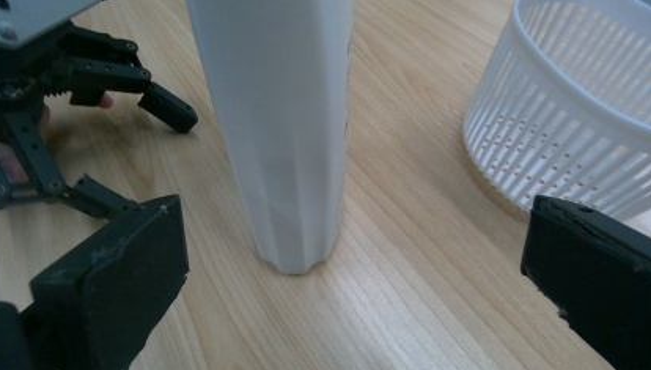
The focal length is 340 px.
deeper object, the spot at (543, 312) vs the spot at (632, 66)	The spot at (632, 66)
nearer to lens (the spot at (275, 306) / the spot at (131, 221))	The spot at (131, 221)
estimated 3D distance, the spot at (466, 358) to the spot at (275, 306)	4.0 inches
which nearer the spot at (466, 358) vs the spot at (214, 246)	The spot at (466, 358)
